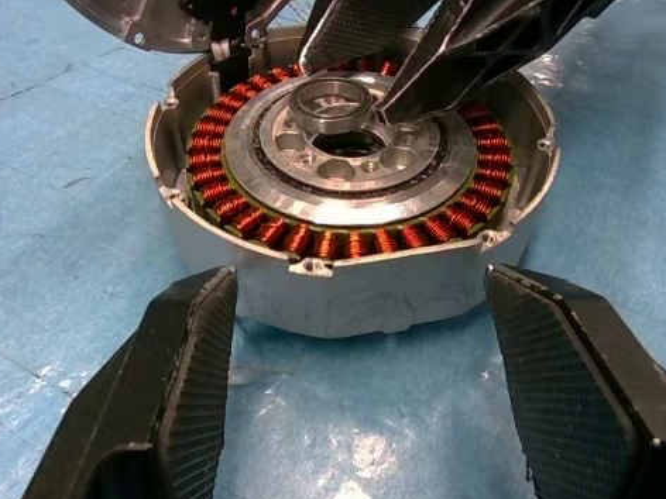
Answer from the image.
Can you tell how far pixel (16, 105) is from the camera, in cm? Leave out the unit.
18.5
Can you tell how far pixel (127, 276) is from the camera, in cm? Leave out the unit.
13.8
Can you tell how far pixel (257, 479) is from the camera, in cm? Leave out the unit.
10.6
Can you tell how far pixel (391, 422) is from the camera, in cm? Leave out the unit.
11.4
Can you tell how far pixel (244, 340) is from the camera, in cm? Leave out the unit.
12.6
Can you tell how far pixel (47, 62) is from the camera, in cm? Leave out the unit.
20.4
